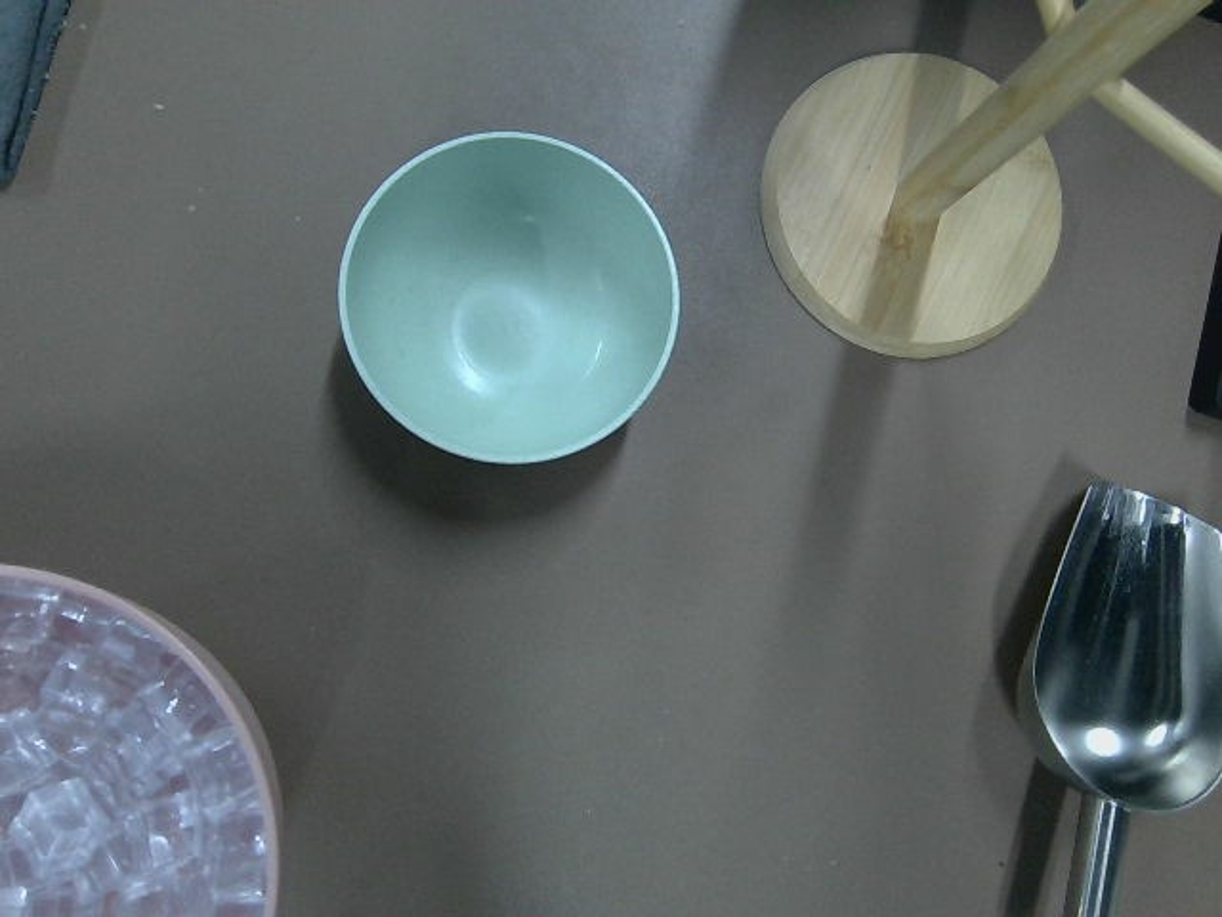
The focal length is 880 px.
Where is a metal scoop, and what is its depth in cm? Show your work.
Pixel: (1121, 669)
Opposite edges: (1119, 488), (1119, 854)
Span in the image = 854 - 488 = 366 px
Physical span: about 16.2 cm
Distance from the camera = focal length * physical span / span in the image = 880 * 16.2 / 366 = 39.0 cm
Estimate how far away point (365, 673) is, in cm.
38.2
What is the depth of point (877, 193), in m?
0.42
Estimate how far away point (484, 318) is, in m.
0.40
